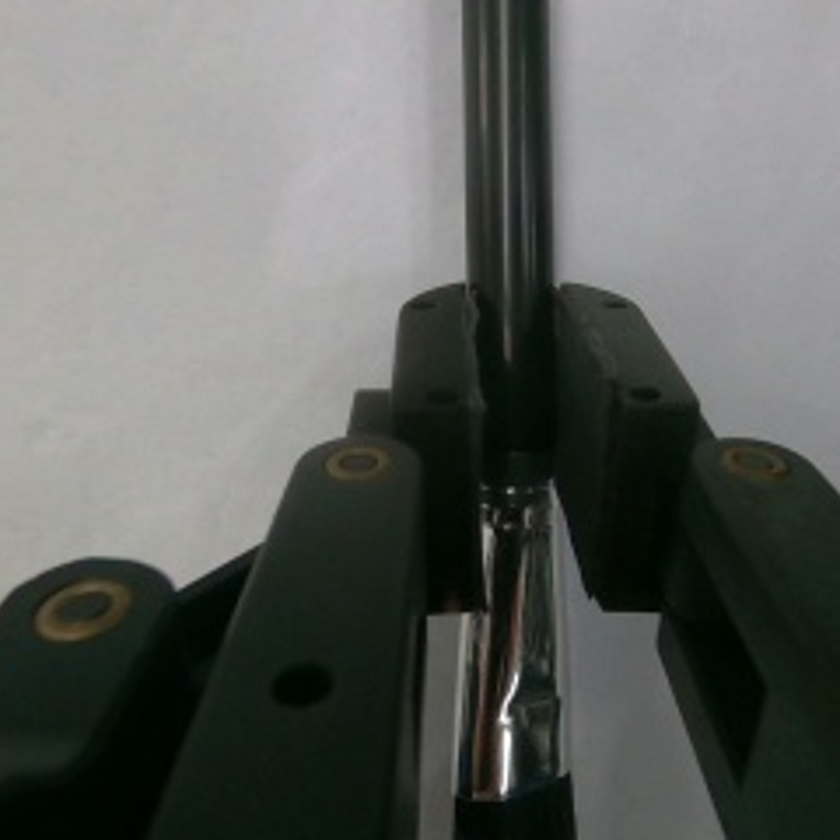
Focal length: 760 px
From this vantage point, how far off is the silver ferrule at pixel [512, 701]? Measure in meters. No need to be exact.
0.10 meters, roughly.
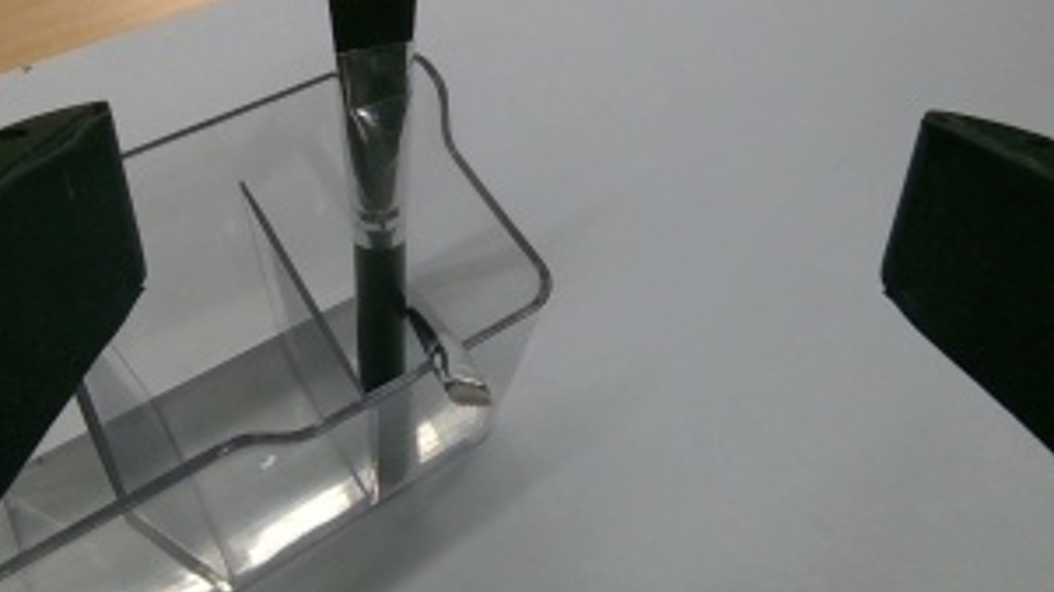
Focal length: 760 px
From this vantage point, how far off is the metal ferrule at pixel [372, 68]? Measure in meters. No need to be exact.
0.15 meters, roughly.
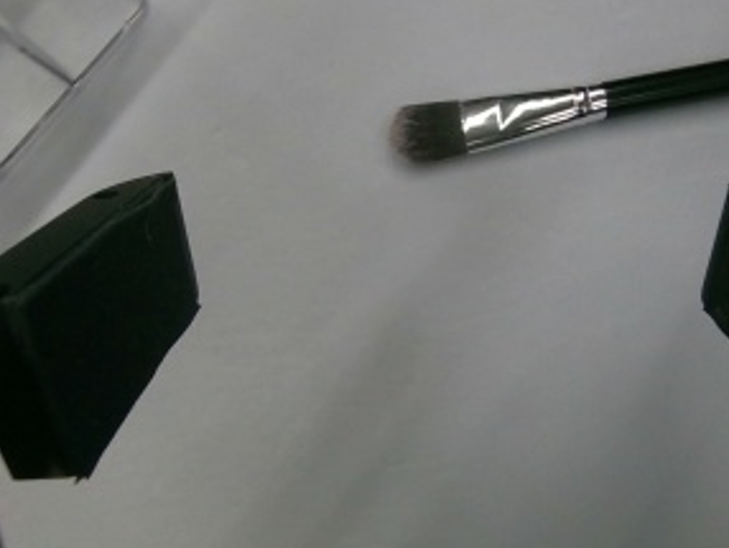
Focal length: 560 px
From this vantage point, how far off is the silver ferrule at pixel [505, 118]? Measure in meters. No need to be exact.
0.19 meters, roughly.
